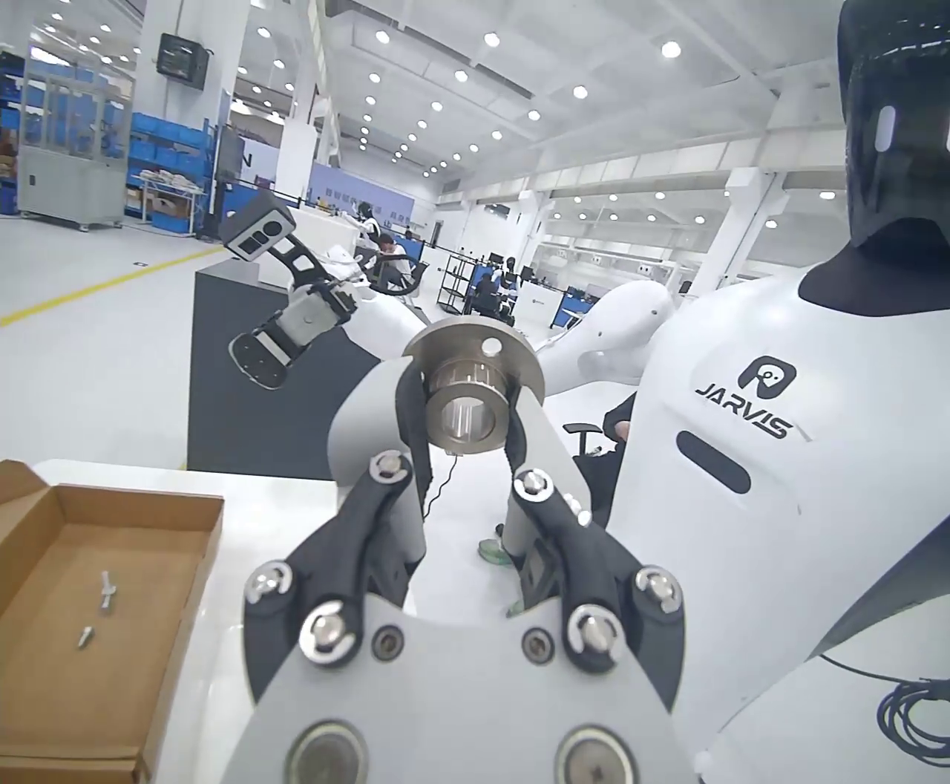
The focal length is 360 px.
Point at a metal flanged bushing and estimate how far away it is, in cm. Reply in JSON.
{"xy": [473, 360], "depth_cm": 13.0}
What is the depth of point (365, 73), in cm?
637.1
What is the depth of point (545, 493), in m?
0.089
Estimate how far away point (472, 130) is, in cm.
719.5
